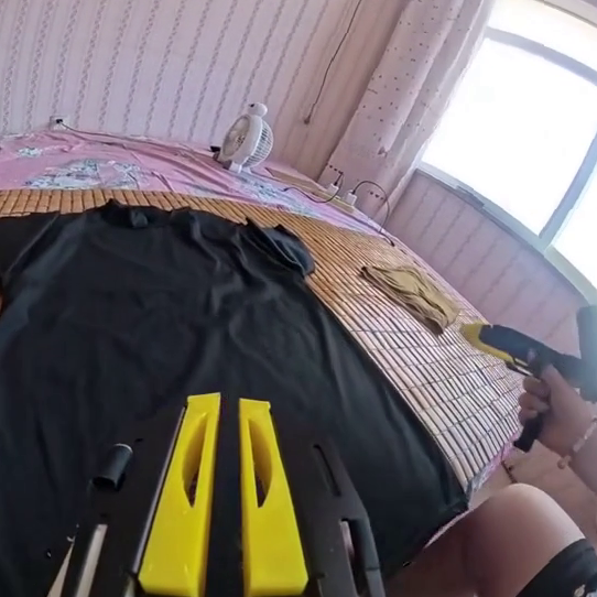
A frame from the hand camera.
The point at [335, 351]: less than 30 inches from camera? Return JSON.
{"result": true}
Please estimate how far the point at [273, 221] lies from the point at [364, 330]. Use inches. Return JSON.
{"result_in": 18.4}
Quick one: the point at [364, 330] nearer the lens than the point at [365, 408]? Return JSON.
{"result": false}
